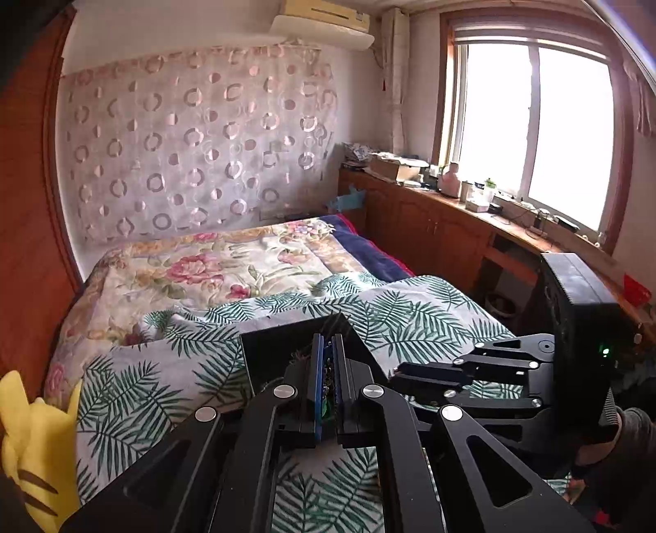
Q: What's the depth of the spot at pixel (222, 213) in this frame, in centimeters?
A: The camera is 188.7 cm from the spot at pixel (222, 213).
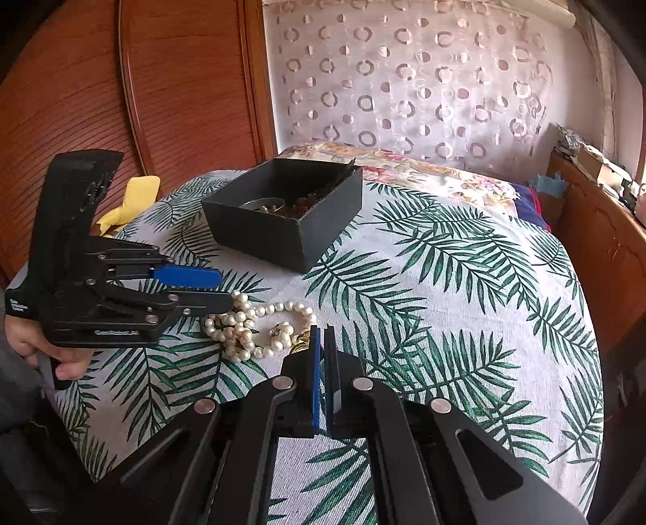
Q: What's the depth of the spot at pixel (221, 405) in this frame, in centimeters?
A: The camera is 7.0 cm from the spot at pixel (221, 405).
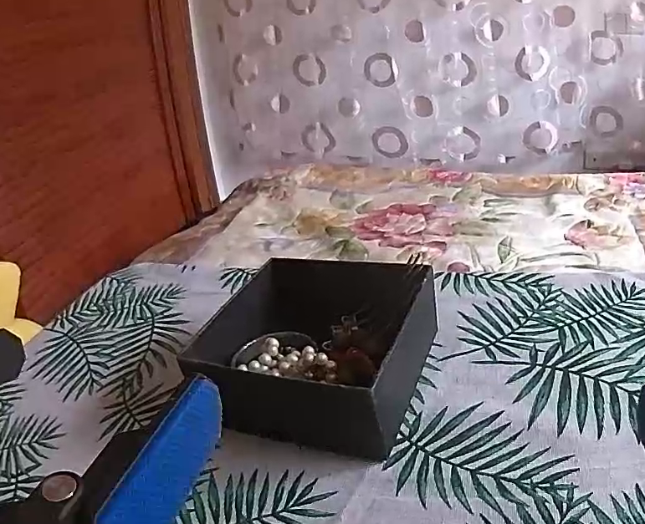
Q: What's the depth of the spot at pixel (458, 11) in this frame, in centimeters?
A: The camera is 184.0 cm from the spot at pixel (458, 11).
